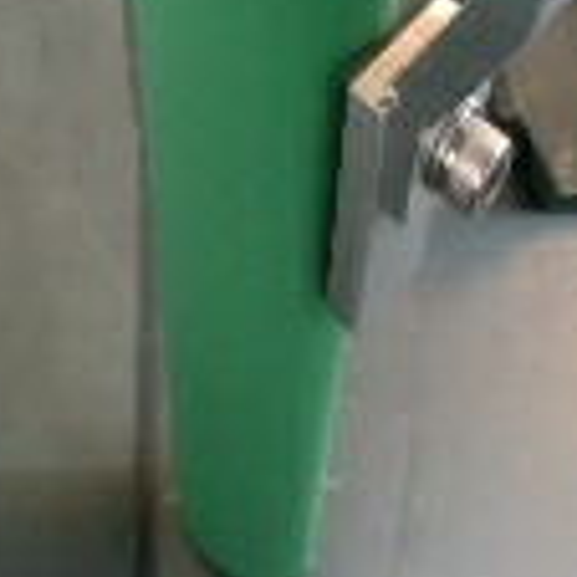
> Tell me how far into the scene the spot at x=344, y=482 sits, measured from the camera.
I'd estimate 9.3 in.
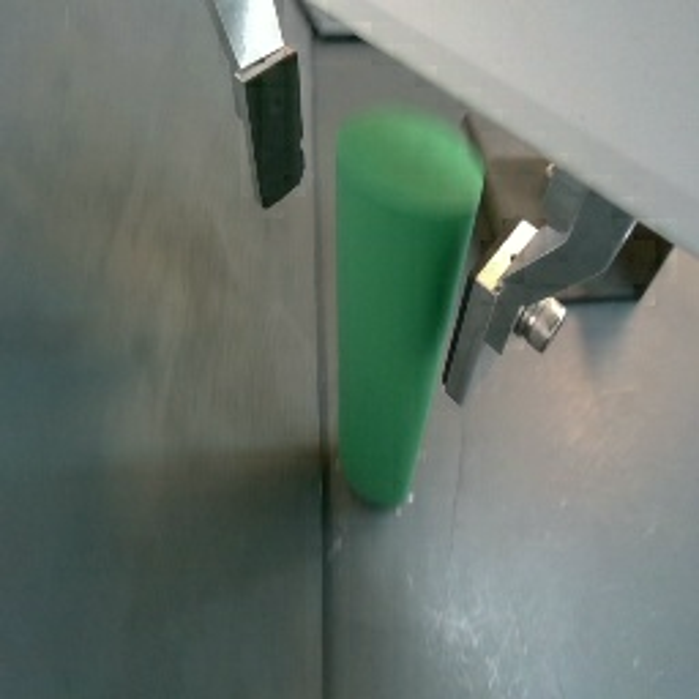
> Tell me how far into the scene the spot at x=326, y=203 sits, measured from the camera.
I'd estimate 13.3 in.
